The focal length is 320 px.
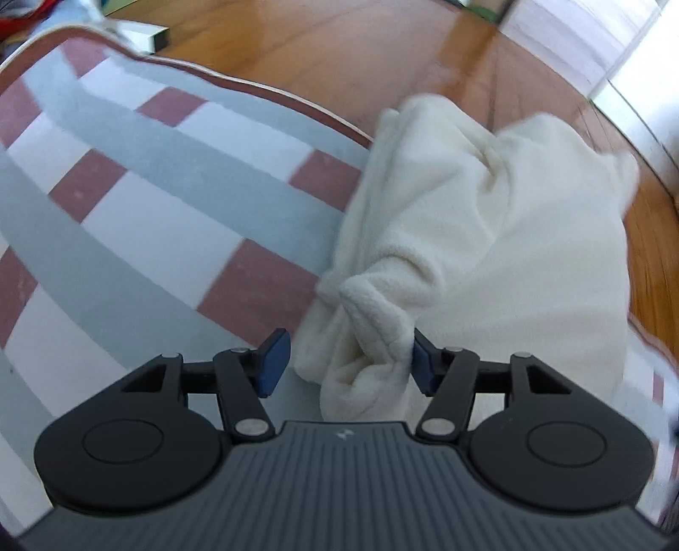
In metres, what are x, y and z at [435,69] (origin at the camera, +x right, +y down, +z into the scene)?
(0.166, -0.373, 0.474)

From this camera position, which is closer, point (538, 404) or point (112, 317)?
point (538, 404)

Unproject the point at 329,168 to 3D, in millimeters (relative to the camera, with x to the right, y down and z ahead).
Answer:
(-14, -100, 289)

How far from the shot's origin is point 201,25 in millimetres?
406

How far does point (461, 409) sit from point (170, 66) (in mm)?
477

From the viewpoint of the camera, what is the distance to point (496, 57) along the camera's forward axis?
636 millimetres

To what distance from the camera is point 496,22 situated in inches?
33.66

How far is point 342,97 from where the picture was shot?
0.364 meters

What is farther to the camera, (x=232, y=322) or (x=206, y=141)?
(x=206, y=141)

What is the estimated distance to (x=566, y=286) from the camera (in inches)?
6.14

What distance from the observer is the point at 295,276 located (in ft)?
0.770

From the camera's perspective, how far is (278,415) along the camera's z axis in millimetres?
187

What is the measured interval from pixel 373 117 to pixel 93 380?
393 millimetres

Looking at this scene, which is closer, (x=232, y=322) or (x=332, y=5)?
(x=232, y=322)

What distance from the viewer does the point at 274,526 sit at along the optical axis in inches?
1.44

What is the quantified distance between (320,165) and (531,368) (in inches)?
10.14

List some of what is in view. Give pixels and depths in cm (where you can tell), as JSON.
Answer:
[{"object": "striped rug", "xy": [149, 221], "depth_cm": 22.2}, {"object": "cream fleece garment", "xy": [488, 237]}]

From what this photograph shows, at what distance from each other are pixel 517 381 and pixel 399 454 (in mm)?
45
